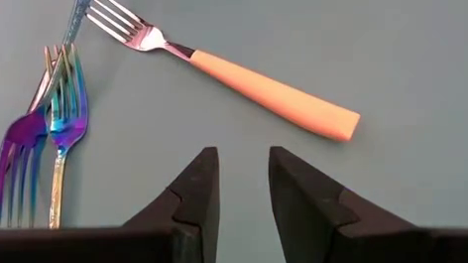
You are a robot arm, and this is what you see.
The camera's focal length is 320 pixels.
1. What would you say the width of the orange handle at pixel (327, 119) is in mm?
17
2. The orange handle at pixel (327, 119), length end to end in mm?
104
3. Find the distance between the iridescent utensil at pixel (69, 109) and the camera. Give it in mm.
212
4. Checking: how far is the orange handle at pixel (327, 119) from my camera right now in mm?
185
